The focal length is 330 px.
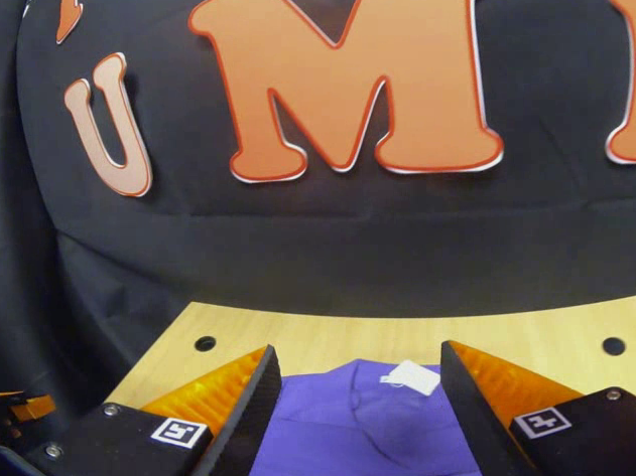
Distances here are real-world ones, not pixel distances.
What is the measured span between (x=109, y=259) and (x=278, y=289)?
0.49 metres

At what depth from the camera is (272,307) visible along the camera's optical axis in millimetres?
708

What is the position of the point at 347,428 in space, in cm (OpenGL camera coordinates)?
(3.4, -31.6, -39.5)

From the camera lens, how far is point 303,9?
0.28 meters

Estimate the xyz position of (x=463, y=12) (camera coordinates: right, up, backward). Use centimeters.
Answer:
(14.6, 26.5, -23.3)

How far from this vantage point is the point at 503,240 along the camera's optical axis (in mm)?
427

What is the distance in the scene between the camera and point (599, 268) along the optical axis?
0.41 m

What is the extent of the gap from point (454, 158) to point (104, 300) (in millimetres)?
975

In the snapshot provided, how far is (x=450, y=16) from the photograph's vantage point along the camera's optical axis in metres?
0.24

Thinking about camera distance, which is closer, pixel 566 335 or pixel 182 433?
pixel 182 433

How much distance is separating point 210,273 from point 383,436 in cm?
48.8

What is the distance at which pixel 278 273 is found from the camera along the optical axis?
0.61 m

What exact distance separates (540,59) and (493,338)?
536mm

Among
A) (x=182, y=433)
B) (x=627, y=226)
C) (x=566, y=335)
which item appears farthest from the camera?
(x=566, y=335)

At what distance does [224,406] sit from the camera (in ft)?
0.31

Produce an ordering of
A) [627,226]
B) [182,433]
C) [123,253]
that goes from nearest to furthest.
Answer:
[182,433], [627,226], [123,253]

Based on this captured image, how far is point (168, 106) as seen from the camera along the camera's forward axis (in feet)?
1.36

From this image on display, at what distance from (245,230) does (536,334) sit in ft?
1.93

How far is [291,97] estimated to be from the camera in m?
0.35

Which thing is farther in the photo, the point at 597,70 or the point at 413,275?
the point at 413,275

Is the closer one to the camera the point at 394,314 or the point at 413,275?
the point at 413,275

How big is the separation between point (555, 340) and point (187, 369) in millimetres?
730

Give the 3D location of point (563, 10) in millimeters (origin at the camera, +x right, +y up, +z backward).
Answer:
(263, 279, -186)
